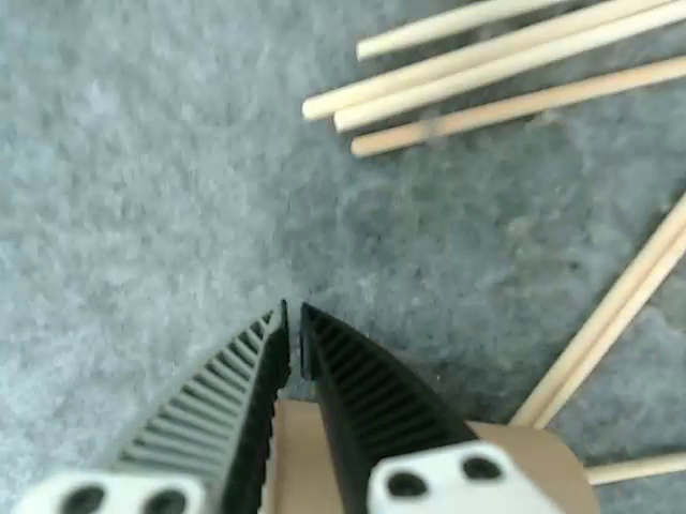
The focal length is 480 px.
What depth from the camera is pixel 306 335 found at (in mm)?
126

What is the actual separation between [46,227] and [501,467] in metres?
0.14

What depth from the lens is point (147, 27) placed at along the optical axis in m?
0.14

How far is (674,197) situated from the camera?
0.465 feet

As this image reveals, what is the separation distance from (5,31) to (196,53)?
0.06m

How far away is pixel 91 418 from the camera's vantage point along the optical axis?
0.539 ft

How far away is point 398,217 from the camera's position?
14.7 cm

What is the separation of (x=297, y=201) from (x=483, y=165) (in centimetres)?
5.6

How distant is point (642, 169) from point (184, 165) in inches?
5.26

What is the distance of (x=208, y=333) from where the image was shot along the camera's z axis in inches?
6.17

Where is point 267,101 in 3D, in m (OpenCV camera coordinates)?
(-0.022, -0.046, 0.140)

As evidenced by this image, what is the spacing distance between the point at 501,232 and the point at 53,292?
0.14m

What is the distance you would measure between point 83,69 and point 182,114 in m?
0.03

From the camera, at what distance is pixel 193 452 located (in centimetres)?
8.3

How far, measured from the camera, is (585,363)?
15.4cm

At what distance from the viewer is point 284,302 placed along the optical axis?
0.14m

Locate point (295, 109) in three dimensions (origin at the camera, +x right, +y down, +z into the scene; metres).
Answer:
(-0.014, -0.044, 0.140)

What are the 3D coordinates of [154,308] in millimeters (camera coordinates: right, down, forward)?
(-60, 15, 155)
